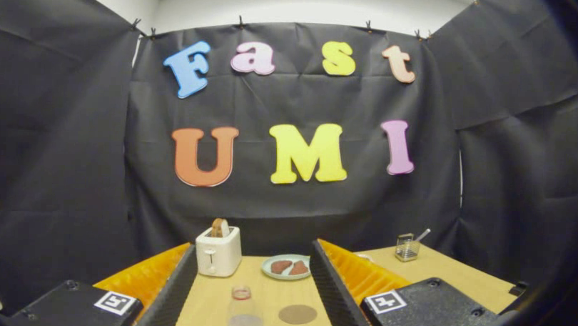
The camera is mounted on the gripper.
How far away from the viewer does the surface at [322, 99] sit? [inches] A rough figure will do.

about 44 in

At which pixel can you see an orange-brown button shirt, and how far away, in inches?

I don't see the orange-brown button shirt anywhere in the frame.

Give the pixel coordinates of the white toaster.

[217, 250]

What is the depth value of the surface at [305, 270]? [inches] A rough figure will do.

about 30 in

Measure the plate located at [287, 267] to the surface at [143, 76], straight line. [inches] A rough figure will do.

about 50 in

